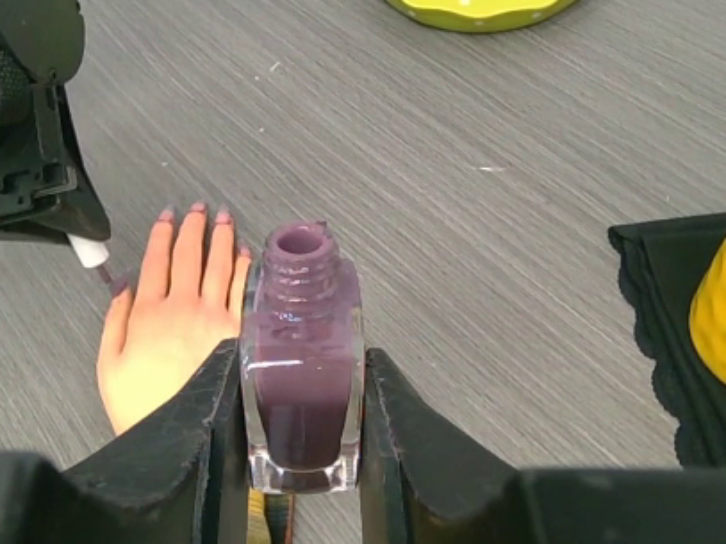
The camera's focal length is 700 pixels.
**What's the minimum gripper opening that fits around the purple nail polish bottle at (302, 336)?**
0.020 m

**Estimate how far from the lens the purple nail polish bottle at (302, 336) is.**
0.112 m

